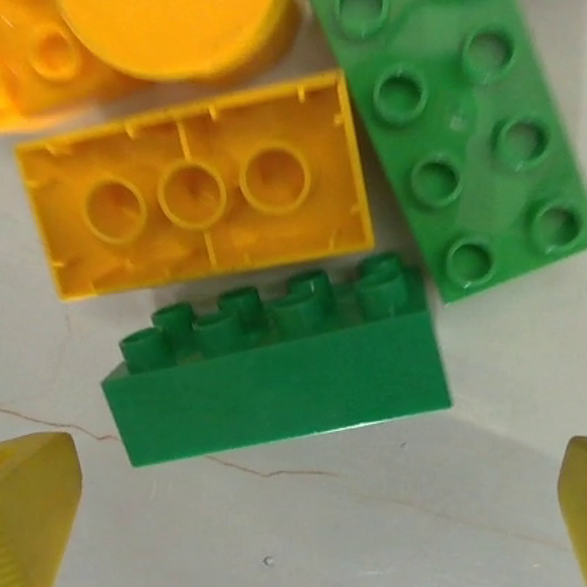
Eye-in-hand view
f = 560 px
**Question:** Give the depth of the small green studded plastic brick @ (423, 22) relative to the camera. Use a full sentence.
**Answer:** Looking through the camera, the small green studded plastic brick @ (423, 22) is about 3.7 inches away.

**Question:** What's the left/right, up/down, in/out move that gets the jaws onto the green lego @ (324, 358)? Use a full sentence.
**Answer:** The fingertips will meet the green lego @ (324, 358) after a gripper-frame move of 0.0 inches to the right, 0.5 inches up and 0.5 inches forward.

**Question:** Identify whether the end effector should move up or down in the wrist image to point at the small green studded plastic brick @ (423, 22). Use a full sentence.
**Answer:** Pointing the TCP at the small green studded plastic brick @ (423, 22) means moving it in the image up.

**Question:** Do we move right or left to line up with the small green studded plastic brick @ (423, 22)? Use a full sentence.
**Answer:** To reach the small green studded plastic brick @ (423, 22), the hand has to go right.

